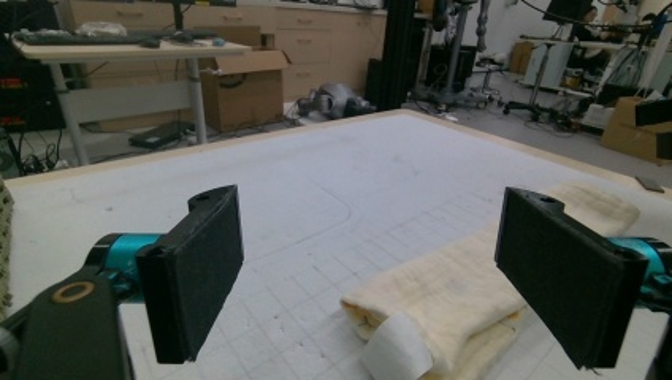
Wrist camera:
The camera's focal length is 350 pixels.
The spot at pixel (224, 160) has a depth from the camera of 16.6 in.
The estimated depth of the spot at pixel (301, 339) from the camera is 8.0 in.
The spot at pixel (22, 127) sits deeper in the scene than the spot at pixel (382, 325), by 80.4 in.
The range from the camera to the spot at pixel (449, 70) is 140.2 in.
